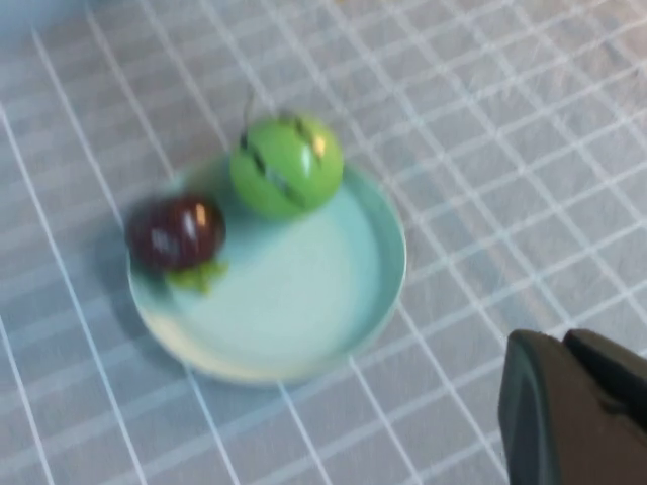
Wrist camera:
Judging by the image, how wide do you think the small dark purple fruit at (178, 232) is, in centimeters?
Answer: Width-wise, the small dark purple fruit at (178, 232) comes in at 6.0 cm.
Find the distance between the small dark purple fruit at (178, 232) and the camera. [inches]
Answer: From the lens, the small dark purple fruit at (178, 232) is about 14.7 in away.
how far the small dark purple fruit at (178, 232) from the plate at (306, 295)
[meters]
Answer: The real-world distance between the small dark purple fruit at (178, 232) and the plate at (306, 295) is approximately 0.096 m.
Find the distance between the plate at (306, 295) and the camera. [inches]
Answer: The estimated depth of the plate at (306, 295) from the camera is 16.3 in.
